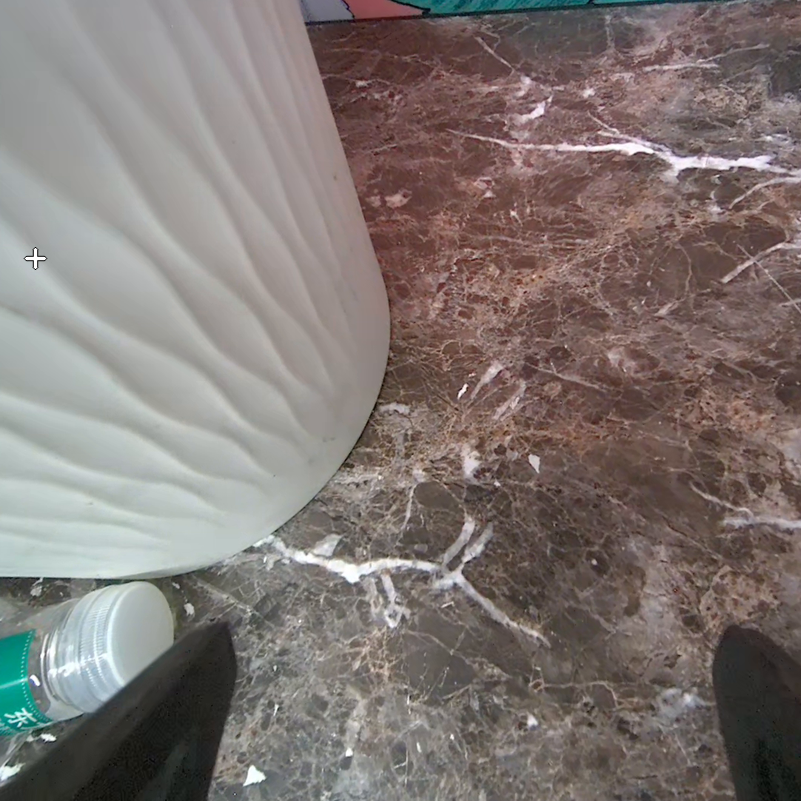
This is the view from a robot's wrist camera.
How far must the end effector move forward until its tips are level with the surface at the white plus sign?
2.5 cm
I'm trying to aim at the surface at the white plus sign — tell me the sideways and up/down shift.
7.4 cm left and 6.5 cm up
